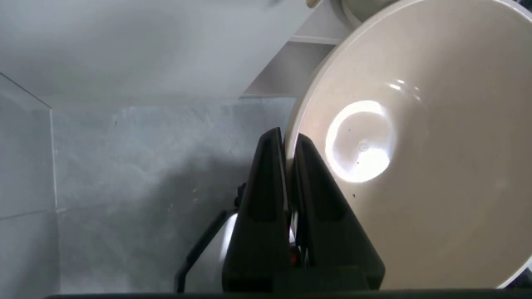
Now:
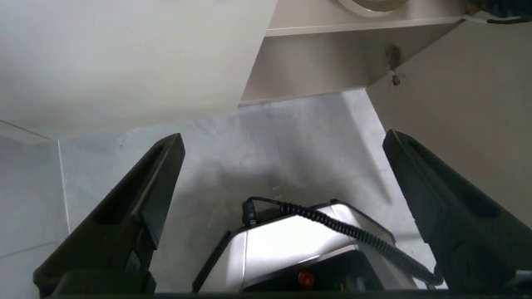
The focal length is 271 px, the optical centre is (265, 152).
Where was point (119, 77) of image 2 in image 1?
[147, 58]
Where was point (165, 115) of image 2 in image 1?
[169, 97]
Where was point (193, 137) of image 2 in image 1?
[188, 122]
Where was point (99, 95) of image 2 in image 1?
[120, 72]
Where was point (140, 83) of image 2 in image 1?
[164, 66]
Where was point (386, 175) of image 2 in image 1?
hidden
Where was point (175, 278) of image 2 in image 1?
[160, 255]
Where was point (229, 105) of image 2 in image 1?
[231, 96]
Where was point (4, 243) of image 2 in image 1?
[6, 207]
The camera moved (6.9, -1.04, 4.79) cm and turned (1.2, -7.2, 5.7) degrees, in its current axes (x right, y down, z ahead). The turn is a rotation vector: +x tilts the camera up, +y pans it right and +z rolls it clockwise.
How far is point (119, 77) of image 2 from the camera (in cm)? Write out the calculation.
Same point in image 1: (147, 58)
Lens distortion: small
Without the rotation = (147, 58) rotated by (-1.2, 7.2, -5.7) degrees = (178, 78)
Parallax in x = 178 − 119 = 59 px
Pixels from centre = 178 − 265 = -87 px
Depth = (focal length × move right − pixels from centre × move ahead) / parallax = (271 × 6.9 − (-87) × 4.79) / 59 = (1869.9 − (-416.73)) / 59 = 2286.63 / 59 = 38.8 cm
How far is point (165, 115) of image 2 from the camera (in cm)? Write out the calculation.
Same point in image 1: (169, 97)
Lens distortion: small
Without the rotation = (169, 97) rotated by (-1.2, 7.2, -5.7) degrees = (202, 113)
Parallax in x = 202 − 165 = 37 px
Pixels from centre = 202 − 265 = -63 px
Depth = (focal length × move right − pixels from centre × move ahead) / parallax = (271 × 6.9 − (-63) × 4.79) / 37 = (1869.9 − (-301.77)) / 37 = 2171.67 / 37 = 58.7 cm
